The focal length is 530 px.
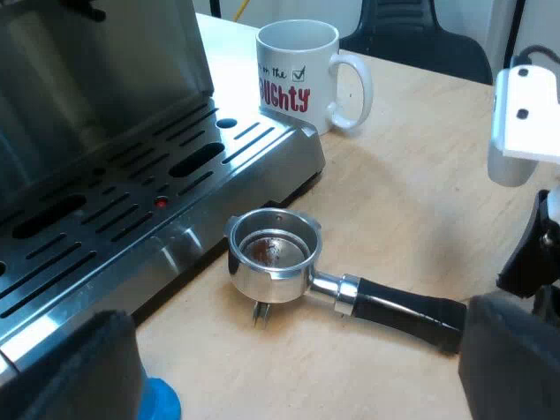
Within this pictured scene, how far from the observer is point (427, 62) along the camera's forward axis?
109.4 cm

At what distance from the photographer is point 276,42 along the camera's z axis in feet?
1.821

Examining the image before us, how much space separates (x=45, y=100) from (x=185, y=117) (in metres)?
0.123

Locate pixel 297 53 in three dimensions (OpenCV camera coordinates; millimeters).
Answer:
(16, -143, 494)

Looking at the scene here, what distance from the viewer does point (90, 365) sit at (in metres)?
0.093

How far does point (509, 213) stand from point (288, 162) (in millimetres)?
190

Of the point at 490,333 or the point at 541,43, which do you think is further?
the point at 541,43

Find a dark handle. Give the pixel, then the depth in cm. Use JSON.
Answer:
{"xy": [404, 311], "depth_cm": 33.2}

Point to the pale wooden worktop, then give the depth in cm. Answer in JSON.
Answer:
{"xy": [412, 175], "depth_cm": 49.9}

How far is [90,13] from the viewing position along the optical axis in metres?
0.333

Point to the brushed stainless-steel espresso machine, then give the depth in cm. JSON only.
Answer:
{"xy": [102, 175], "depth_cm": 41.3}

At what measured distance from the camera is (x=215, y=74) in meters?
0.679

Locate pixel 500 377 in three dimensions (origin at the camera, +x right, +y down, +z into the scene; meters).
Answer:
(0.042, 0.032, 0.101)

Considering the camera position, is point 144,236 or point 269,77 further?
point 269,77

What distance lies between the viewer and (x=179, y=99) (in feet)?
1.631

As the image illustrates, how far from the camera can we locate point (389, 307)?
334 mm

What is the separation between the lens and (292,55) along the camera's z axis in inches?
19.49

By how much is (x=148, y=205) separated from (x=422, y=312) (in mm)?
200

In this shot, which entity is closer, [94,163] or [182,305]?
[182,305]

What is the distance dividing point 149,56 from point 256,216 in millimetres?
188
